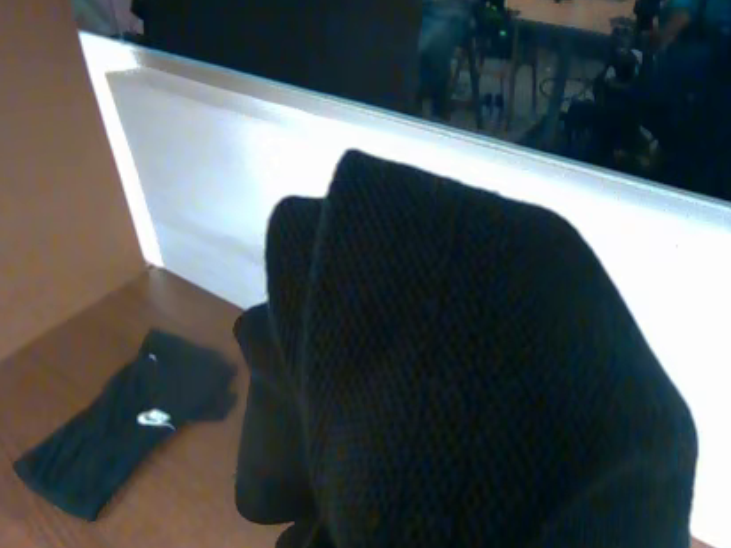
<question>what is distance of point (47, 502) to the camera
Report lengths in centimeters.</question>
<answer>71.0 cm.</answer>
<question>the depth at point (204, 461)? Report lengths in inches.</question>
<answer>29.6 in.</answer>
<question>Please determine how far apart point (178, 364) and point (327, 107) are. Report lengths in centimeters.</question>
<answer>43.4 cm.</answer>
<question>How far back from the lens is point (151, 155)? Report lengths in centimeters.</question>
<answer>90.6 cm.</answer>
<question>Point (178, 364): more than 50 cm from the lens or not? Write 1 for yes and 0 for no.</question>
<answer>1</answer>
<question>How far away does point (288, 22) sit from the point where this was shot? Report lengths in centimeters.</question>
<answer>73.3 cm.</answer>
